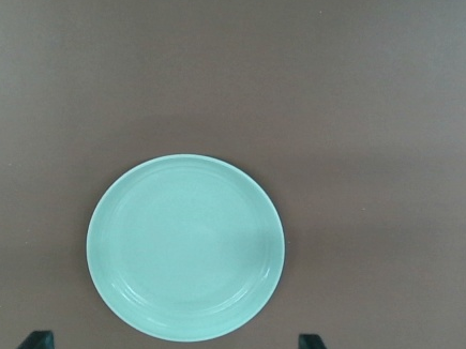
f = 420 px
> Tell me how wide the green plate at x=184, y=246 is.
19.7 centimeters.
